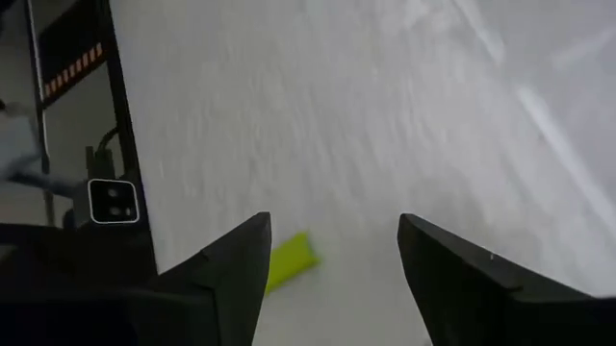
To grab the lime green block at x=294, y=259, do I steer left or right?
Pretty sure it's left.
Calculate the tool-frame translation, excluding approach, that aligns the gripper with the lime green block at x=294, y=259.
Go 0.022 m to the left and 0.084 m down.
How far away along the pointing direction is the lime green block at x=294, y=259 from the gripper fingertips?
About 0.099 m along the axis.
